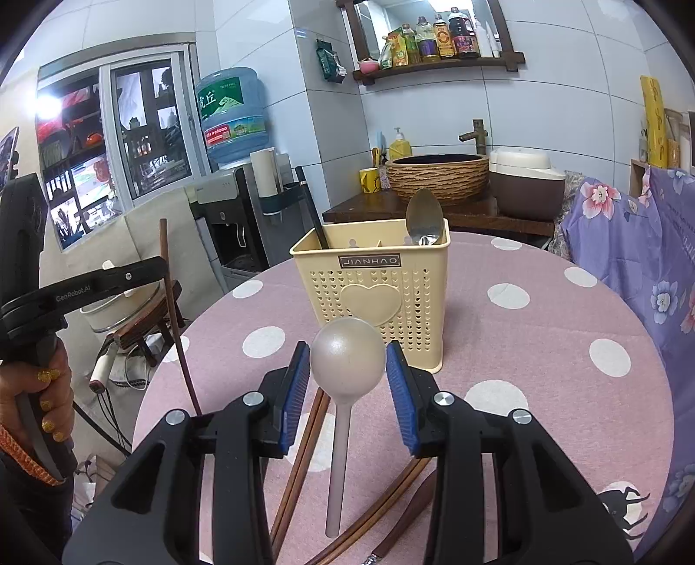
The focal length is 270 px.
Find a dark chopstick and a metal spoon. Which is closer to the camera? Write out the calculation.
Dark chopstick: at (311, 204), depth ≈ 28.0 cm
Metal spoon: at (425, 221), depth ≈ 24.5 cm
Comparison: 24.5 < 28.0
Closer to the camera: metal spoon
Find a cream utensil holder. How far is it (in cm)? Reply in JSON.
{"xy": [378, 295], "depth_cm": 23.5}
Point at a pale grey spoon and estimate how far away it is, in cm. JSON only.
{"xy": [348, 352], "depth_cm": 11.5}
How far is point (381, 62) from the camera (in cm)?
85.0
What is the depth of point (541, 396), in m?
0.204
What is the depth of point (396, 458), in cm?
19.6
